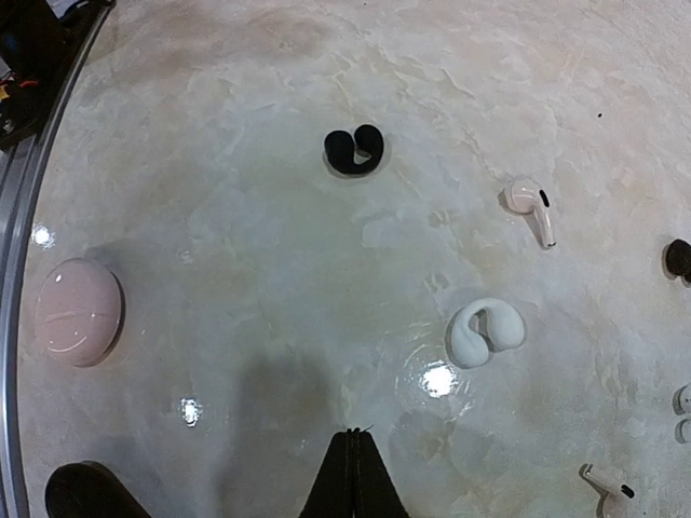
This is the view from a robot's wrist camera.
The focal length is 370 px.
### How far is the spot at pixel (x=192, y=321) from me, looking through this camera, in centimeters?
Somewhere near 14.2 cm.

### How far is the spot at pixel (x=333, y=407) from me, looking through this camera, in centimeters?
Somewhere near 12.8 cm.

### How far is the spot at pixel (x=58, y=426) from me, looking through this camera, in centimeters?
Somewhere near 12.5 cm.

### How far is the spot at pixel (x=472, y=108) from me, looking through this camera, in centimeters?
Somewhere near 17.6 cm.

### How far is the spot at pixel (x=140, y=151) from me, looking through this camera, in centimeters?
Somewhere near 17.9 cm.

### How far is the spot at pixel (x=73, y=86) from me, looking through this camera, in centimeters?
Somewhere near 21.5 cm.

